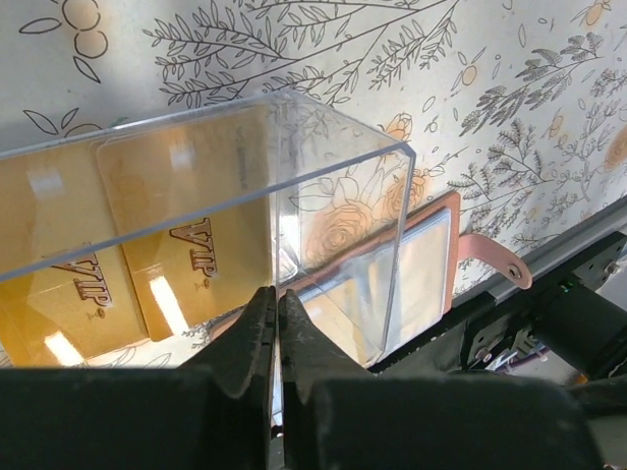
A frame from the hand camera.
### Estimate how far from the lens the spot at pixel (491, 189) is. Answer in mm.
276 millimetres.

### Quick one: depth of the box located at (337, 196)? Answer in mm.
207 millimetres.

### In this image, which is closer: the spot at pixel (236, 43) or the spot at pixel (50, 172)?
The spot at pixel (50, 172).

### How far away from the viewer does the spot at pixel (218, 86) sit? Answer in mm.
148 millimetres.

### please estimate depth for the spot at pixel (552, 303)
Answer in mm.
389 millimetres.

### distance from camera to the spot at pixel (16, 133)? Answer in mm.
121 millimetres.

